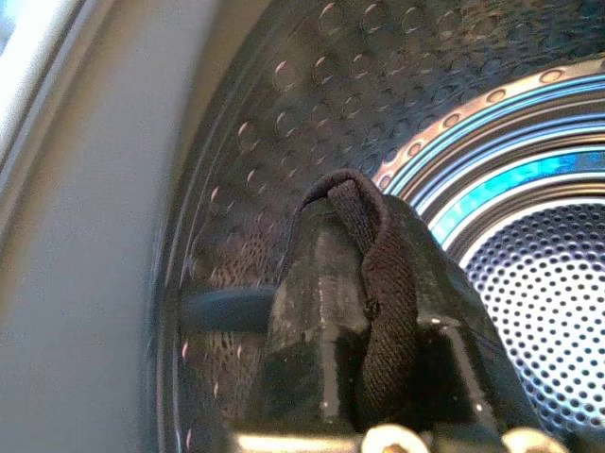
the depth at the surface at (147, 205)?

173 mm

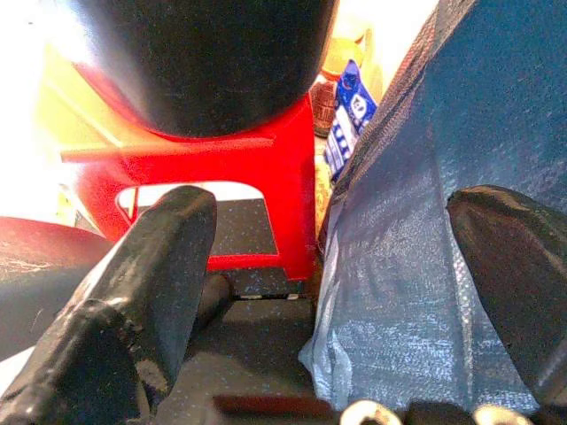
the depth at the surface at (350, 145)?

815 mm

